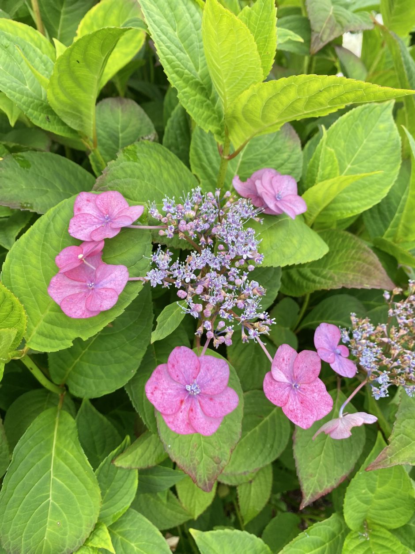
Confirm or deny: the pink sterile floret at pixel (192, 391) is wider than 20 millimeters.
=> yes
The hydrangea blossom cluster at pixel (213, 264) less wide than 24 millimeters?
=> no
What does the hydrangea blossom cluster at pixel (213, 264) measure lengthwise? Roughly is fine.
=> 68 millimeters end to end.
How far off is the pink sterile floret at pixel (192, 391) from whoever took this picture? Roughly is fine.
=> The pink sterile floret at pixel (192, 391) sits about 270 millimeters away.
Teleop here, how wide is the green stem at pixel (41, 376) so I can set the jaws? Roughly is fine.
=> Looks like 4 millimeters.
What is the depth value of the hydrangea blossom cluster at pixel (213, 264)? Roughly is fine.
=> 276 millimeters, roughly.
